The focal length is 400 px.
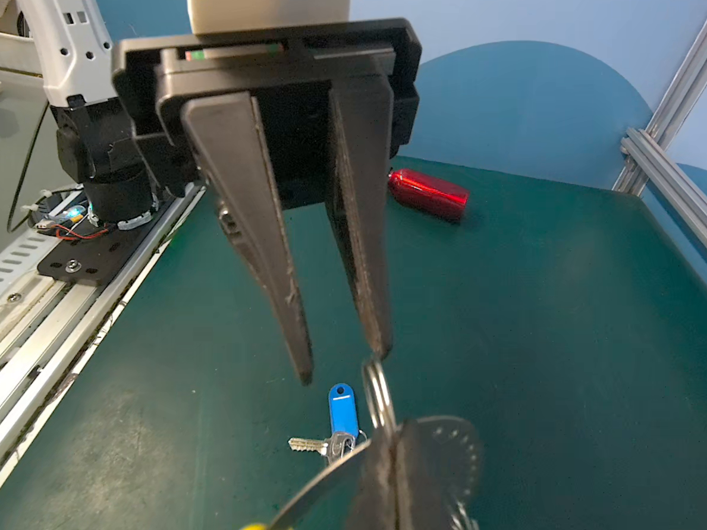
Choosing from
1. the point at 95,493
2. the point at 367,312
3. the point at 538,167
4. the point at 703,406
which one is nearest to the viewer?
the point at 367,312

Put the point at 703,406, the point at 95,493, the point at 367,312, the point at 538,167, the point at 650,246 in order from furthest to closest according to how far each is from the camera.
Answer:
the point at 538,167 > the point at 650,246 > the point at 703,406 > the point at 95,493 > the point at 367,312

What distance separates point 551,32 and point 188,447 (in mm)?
683

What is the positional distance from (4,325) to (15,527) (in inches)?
6.65

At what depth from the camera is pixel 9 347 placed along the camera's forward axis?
38.1cm

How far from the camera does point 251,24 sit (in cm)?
12.3

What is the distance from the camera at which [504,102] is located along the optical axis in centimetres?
63.8

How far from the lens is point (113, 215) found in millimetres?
462

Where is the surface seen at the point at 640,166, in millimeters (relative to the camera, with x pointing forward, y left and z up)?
(651, -507, 163)

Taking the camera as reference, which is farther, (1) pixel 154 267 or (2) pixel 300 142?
(1) pixel 154 267

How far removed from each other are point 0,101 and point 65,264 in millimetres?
402

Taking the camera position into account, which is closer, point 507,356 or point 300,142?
point 300,142

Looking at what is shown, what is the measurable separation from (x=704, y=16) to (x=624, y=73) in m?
0.13

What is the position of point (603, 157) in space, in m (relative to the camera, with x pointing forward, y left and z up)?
(0.681, -0.459, 0.185)

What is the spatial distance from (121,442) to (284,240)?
0.30m

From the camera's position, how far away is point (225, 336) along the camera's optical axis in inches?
15.98

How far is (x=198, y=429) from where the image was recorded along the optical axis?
0.35m

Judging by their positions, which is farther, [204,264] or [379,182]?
[204,264]

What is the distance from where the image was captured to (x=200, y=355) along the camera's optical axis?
391 mm

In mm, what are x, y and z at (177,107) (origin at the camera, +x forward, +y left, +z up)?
(113, 49, 42)

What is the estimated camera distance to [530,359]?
0.42 m

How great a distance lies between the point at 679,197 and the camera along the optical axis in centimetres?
54.7

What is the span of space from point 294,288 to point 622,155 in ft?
2.57
